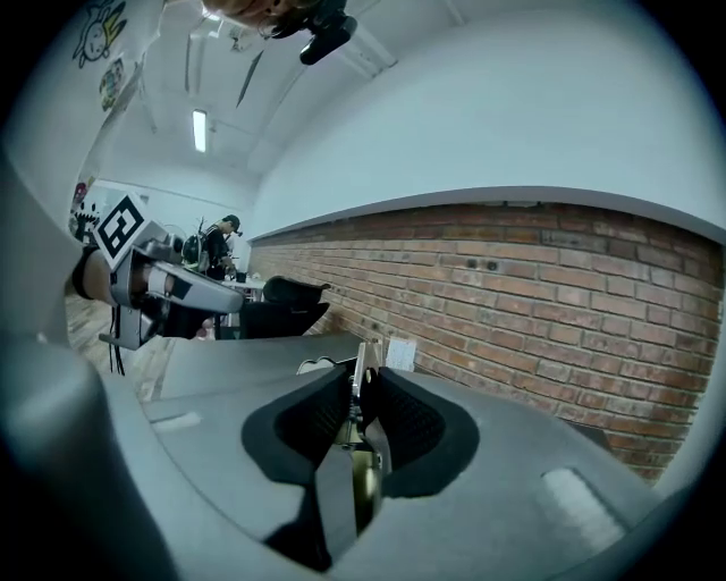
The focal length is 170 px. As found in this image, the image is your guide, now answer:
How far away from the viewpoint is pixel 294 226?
1.50 metres

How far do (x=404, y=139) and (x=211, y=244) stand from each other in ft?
6.06

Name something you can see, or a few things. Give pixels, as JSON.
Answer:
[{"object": "clip", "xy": [363, 375]}]

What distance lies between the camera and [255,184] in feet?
10.52

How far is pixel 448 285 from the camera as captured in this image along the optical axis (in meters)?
0.61

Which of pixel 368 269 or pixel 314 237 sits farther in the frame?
pixel 314 237

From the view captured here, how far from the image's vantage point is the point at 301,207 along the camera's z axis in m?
1.34

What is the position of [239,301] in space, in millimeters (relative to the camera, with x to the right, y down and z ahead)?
(-133, 16, 161)

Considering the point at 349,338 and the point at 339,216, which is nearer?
the point at 349,338

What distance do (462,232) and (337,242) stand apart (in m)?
0.78

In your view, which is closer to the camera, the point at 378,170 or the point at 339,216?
the point at 378,170

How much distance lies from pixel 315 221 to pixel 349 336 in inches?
34.83

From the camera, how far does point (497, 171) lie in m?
0.39

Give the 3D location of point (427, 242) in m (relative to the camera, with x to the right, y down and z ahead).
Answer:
(0.267, -0.184, 0.687)

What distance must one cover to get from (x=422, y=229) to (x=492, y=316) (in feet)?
1.45

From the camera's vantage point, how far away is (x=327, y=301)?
1146mm

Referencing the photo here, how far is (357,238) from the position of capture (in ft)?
3.26

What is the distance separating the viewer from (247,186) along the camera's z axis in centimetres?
311.4
